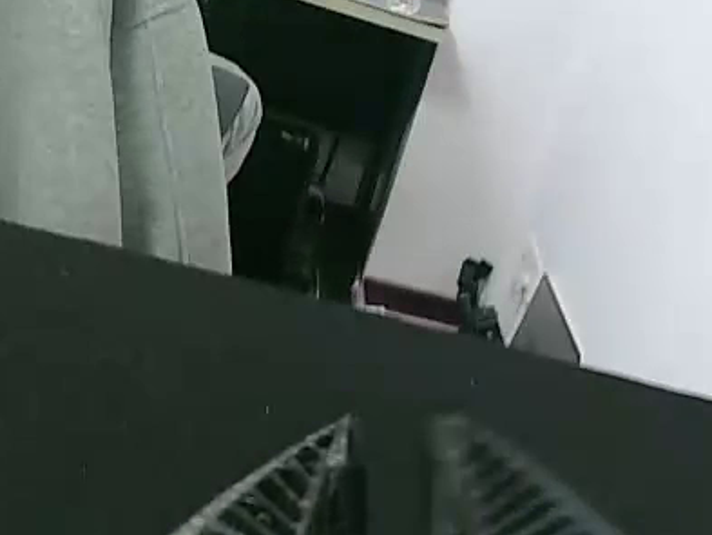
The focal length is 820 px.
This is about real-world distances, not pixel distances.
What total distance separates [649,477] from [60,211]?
17.41 inches

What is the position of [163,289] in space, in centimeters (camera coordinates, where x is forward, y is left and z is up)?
(45.2, 10.2, -1.2)

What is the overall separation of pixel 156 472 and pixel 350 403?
103 mm

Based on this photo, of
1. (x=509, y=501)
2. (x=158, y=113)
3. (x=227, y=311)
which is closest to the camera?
(x=509, y=501)

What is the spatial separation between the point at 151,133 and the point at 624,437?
409 millimetres

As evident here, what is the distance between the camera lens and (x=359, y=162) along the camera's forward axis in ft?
5.68

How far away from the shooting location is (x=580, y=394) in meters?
0.45

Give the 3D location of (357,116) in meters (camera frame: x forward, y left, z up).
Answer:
(1.683, -0.005, 0.304)

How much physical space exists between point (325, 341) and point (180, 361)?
0.258 feet

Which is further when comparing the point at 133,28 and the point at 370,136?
the point at 370,136

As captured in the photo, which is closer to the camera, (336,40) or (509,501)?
(509,501)

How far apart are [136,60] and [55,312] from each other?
10.18 inches

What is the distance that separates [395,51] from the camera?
161.3 centimetres

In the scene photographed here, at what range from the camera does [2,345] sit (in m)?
0.39

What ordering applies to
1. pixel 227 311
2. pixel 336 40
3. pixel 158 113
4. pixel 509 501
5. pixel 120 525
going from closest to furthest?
pixel 509 501 → pixel 120 525 → pixel 227 311 → pixel 158 113 → pixel 336 40

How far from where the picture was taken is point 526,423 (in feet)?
1.38

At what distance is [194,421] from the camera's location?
0.37 metres

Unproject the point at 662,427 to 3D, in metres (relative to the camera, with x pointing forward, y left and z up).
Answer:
(0.442, -0.170, -0.088)

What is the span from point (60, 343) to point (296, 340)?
4.46 inches

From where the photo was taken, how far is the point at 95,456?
344mm

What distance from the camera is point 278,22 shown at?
159.3 cm

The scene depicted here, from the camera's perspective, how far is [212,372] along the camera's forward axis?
404 mm

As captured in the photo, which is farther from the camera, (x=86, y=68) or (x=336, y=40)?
(x=336, y=40)
